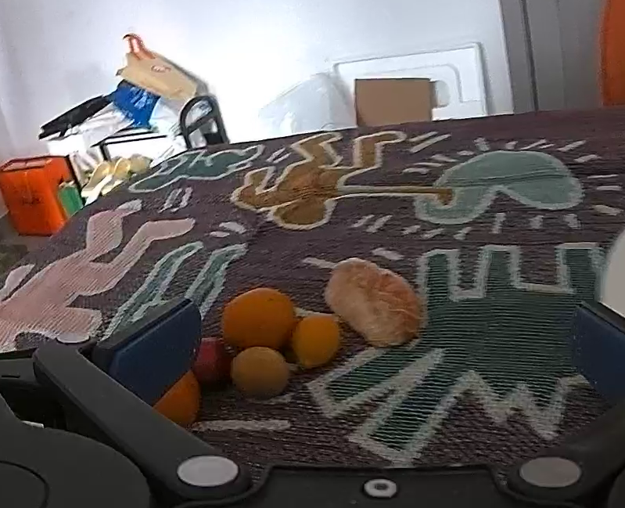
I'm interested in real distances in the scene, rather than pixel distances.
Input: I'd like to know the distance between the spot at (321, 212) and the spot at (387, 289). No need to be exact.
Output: About 0.14 m apart.
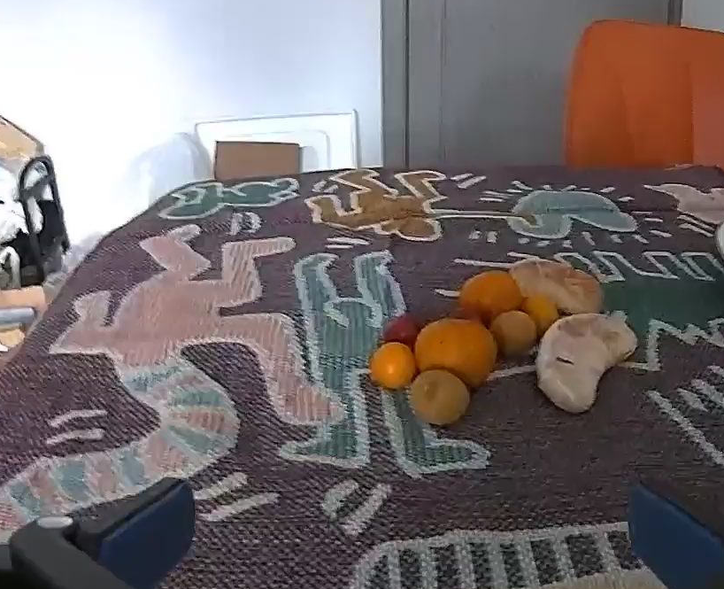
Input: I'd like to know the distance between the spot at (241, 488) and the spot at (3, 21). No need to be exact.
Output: About 1.92 m apart.
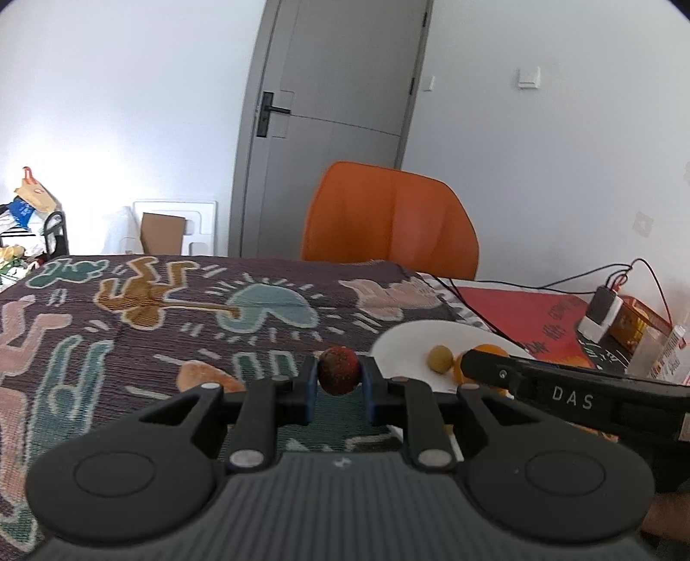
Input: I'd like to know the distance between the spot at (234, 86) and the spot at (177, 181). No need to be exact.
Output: About 0.55 m apart.
